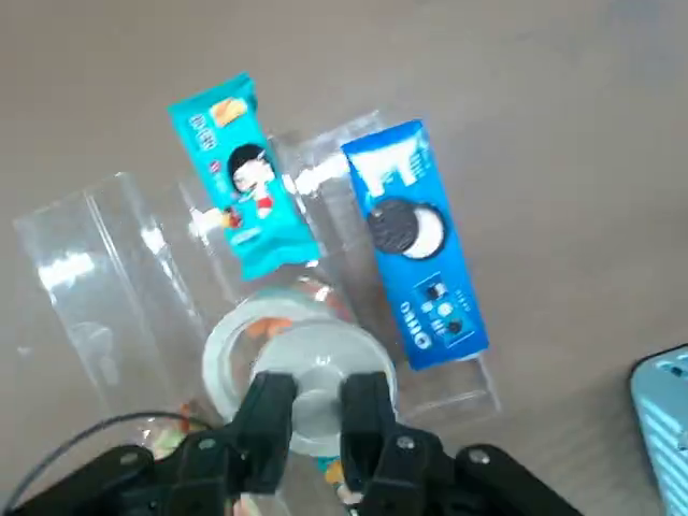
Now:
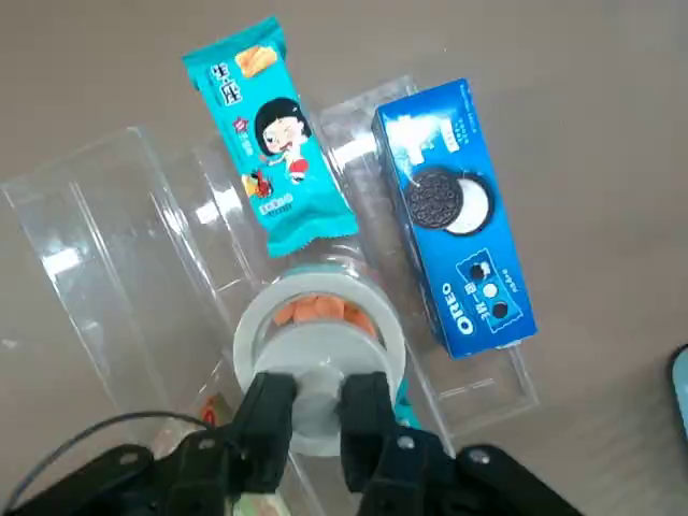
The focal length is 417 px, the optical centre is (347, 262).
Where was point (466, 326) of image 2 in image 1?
[422, 341]
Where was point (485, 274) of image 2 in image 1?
[439, 295]
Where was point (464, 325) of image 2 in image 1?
[421, 340]
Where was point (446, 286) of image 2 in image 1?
[405, 305]
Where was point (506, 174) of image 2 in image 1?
[472, 198]
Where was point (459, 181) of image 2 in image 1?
[415, 211]
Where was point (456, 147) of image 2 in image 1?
[412, 181]
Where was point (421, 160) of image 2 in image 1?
[381, 192]
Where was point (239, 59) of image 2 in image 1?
[213, 110]
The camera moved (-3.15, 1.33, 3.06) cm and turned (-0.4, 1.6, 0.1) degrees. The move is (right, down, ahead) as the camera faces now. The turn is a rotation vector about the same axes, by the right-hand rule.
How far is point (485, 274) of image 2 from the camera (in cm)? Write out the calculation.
In image 1: (439, 295)
Lens distortion: small
Without the rotation = (439, 295) rotated by (0.4, -1.6, -0.1) degrees = (427, 292)
Disparity in x = 427 − 485 = -58 px
Pixels from centre = 427 − 347 = 80 px
Depth = (focal length × move right − pixels from centre × move ahead) ÷ disparity = (417 × (-3.15) − 80 × 3.06) ÷ (-58) = (-1313.55 − 244.8) ÷ (-58) = -1558.35 ÷ (-58) = 26.9 cm
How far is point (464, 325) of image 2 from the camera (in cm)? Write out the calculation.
In image 1: (421, 340)
Lens distortion: small
Without the rotation = (421, 340) rotated by (0.4, -1.6, -0.1) degrees = (409, 337)
Disparity in x = 409 − 464 = -55 px
Pixels from centre = 409 − 347 = 62 px
Depth = (focal length × move right − pixels from centre × move ahead) ÷ disparity = (417 × (-3.15) − 62 × 3.06) ÷ (-55) = (-1313.55 − 189.72) ÷ (-55) = -1503.27 ÷ (-55) = 27.3 cm
